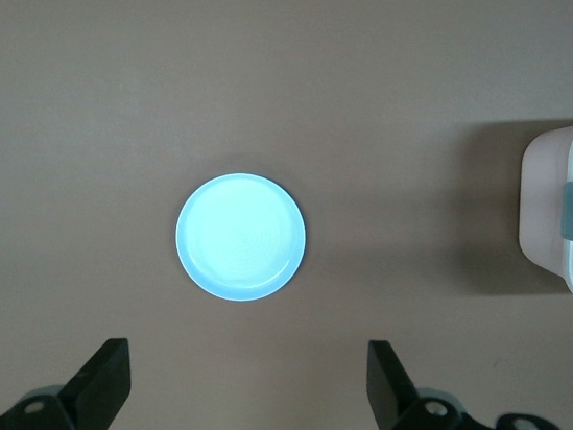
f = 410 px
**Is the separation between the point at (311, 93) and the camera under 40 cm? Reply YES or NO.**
NO

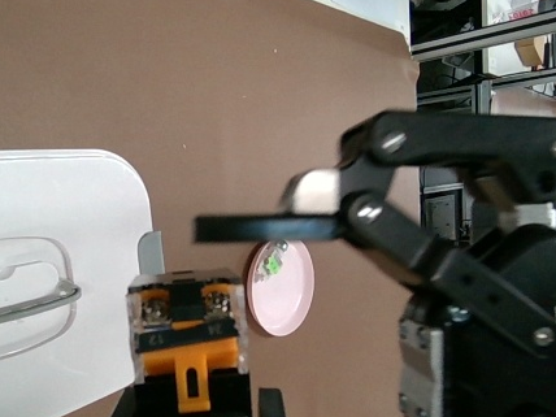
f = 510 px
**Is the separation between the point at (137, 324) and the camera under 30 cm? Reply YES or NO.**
YES

